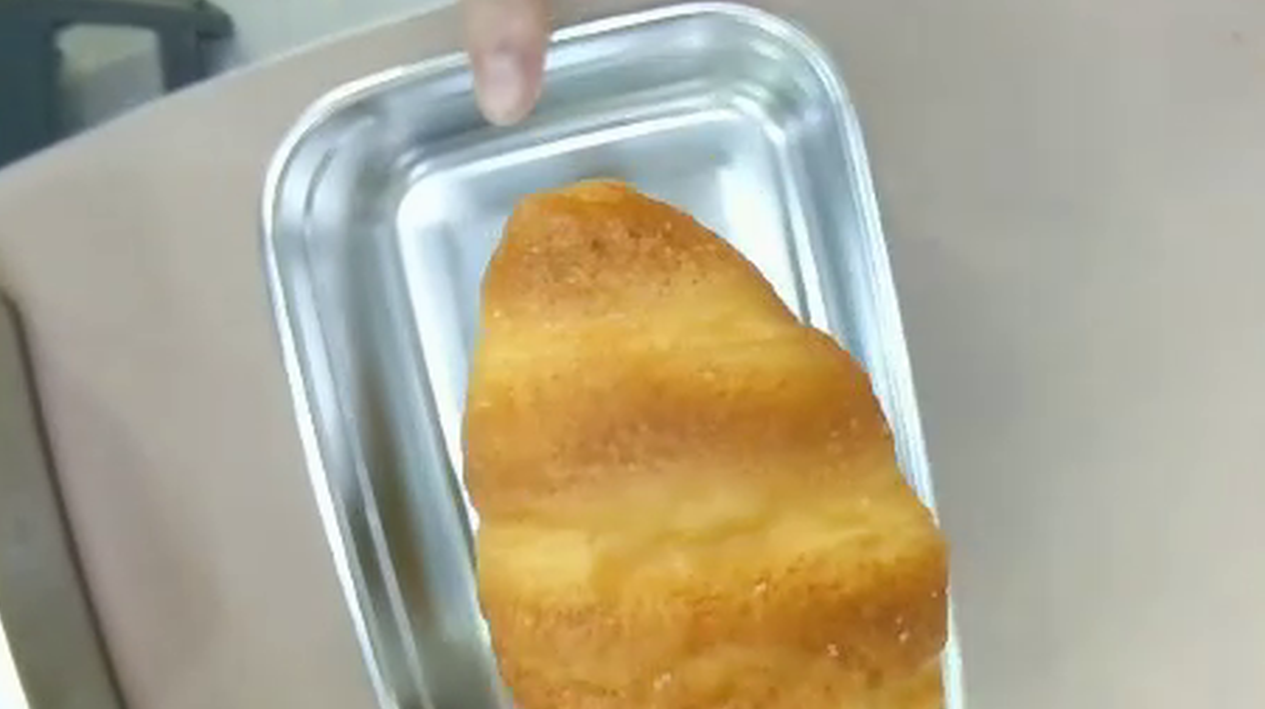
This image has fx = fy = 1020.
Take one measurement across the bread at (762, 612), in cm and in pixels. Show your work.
Physical size ≈ 5.2 cm
Edges: (491, 646), (942, 591)
Apparent size = √((942 - 491)² + (646 - 591)²) = 454 px
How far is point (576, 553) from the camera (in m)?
0.106
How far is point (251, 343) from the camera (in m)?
0.269
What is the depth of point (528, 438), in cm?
10.7
